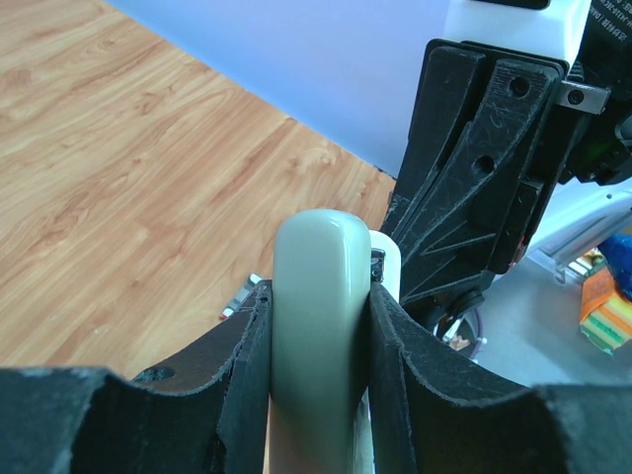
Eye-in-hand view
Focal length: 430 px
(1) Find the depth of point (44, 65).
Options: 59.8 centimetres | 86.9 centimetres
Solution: 59.8 centimetres
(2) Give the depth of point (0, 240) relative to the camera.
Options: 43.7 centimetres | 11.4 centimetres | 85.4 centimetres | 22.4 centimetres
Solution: 43.7 centimetres
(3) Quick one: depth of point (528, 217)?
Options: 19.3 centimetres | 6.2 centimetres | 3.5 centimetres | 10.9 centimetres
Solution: 19.3 centimetres
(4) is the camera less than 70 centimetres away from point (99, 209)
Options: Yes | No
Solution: Yes
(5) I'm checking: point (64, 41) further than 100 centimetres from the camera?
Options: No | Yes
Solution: No
